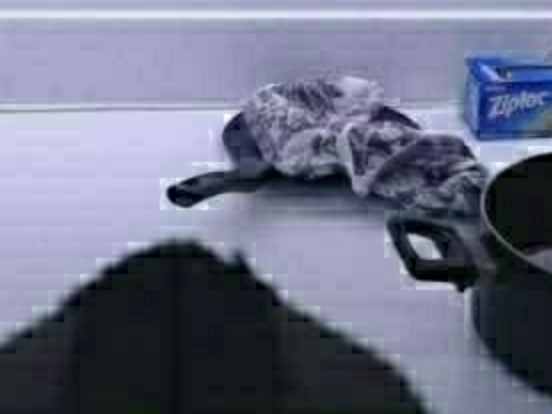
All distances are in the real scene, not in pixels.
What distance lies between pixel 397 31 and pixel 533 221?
0.355 meters

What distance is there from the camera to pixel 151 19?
54.07 inches

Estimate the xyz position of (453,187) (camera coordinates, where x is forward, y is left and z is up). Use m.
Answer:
(1.174, -0.155, 0.017)

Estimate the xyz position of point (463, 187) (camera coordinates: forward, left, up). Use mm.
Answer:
(1170, -163, 17)

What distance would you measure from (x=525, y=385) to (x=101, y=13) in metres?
0.646

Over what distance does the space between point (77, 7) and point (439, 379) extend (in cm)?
62.3

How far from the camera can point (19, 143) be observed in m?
1.337

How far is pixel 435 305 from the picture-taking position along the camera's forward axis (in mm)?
1056

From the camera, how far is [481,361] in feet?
3.232

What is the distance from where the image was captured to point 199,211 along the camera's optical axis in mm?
1199

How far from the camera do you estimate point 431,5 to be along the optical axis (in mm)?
1383

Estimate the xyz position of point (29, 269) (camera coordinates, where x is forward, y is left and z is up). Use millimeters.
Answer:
(1106, 207, -52)

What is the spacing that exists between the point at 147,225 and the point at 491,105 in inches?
15.01

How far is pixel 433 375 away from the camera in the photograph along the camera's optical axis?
3.175ft

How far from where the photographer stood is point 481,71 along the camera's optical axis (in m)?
1.344

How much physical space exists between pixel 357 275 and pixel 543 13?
437 mm

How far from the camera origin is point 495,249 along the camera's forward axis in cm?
95.6

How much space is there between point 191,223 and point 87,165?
0.163m
